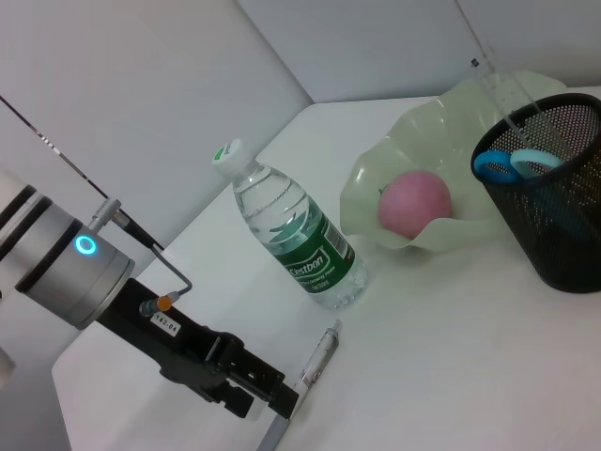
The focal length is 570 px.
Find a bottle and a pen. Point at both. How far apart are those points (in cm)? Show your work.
Bottle: at (296, 240), depth ≈ 48.0 cm
Pen: at (315, 362), depth ≈ 47.8 cm
Offset across the image ≈ 10.4 cm
Depth offset = 48.0 - 47.8 = 0.2 cm
Total distance = √(offset across the image² + depth offset²) = √(10.4² + 0.2²) = 10.4 cm
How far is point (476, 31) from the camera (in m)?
0.597
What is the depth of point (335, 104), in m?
0.917
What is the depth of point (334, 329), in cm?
49.7
